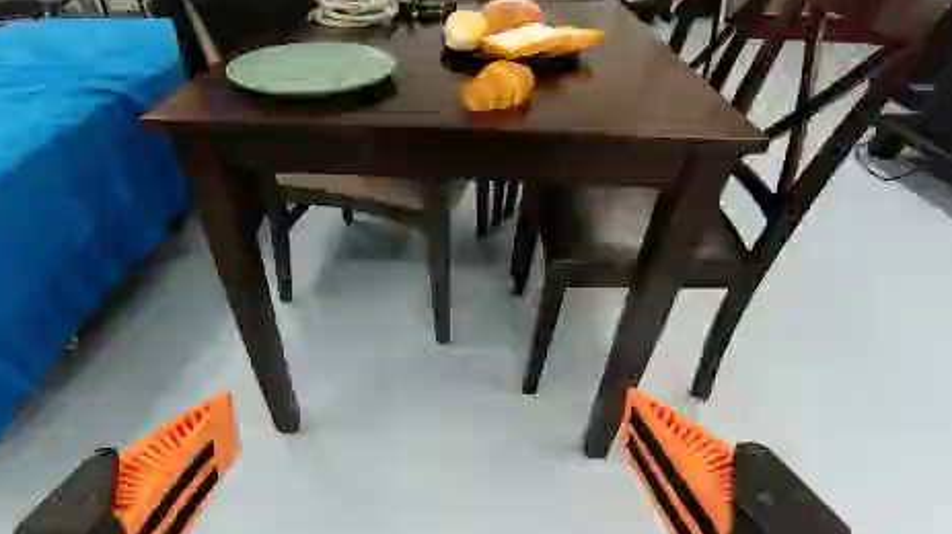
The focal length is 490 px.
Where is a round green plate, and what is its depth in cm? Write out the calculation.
Position in the image: (299, 68)
Edge pixels: (227, 70), (393, 70)
Size in the image = 393 - 227 = 166 px
Real size ≈ 25.2 cm
Distance = focal length * real size / size in the image = 490 * 25.2 / 166 = 74.4 cm
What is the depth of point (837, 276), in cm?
155.4
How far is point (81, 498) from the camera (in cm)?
11.6
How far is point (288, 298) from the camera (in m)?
1.472
